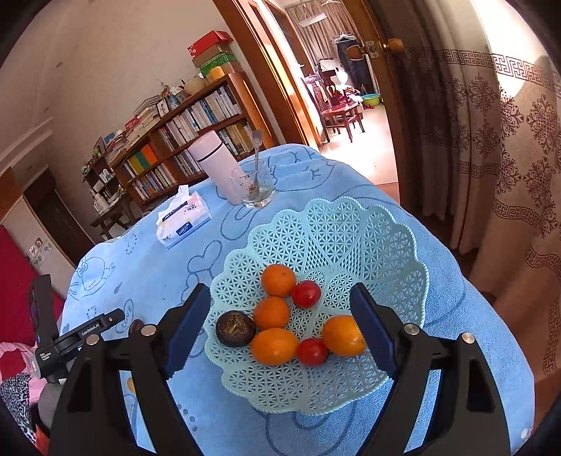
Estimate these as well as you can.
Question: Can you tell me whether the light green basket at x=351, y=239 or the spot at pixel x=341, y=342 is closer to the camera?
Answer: spot at pixel x=341, y=342

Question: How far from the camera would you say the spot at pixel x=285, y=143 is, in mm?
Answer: 1409

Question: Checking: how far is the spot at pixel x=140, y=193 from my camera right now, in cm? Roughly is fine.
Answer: 192

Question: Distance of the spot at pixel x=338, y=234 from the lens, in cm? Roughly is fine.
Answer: 24

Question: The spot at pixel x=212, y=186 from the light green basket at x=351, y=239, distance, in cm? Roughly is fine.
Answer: 43

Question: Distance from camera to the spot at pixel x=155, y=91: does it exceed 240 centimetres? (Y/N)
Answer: N

